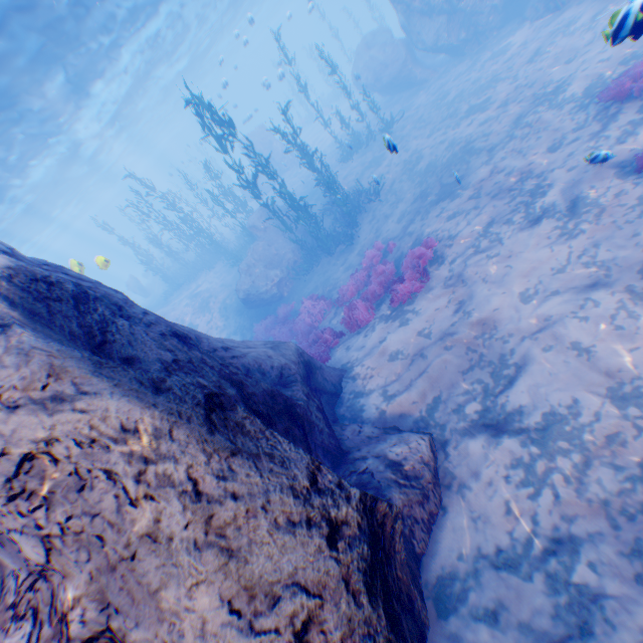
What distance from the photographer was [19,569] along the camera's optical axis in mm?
2666

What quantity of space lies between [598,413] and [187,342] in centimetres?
611

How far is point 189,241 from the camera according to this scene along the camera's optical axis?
26.2m

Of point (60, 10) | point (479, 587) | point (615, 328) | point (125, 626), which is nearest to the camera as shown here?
point (125, 626)

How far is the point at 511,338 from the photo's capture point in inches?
244

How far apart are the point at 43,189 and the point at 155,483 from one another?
38265 mm

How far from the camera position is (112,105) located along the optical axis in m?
26.2

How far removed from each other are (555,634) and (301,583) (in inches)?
117

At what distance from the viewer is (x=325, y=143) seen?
2817cm

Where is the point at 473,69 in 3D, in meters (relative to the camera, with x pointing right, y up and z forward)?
(7.82, 12.93, 16.52)

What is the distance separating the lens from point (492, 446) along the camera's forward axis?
203 inches

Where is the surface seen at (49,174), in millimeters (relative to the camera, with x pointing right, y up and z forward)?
(-23022, 12468, 27234)

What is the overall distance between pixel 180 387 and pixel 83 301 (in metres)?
1.79

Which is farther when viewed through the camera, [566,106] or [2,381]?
[566,106]

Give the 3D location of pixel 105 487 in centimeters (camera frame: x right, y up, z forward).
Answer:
(-156, -121, 233)

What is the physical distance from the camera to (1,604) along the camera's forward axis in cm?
280

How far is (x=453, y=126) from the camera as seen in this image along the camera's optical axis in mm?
13945

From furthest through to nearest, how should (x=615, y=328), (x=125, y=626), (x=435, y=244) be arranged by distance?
(x=435, y=244) > (x=615, y=328) > (x=125, y=626)

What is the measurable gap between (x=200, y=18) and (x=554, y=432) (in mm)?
37018

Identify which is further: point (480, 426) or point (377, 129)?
point (377, 129)

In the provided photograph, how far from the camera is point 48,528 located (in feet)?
7.54

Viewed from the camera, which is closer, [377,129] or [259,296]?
[259,296]

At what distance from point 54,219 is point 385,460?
54.8m
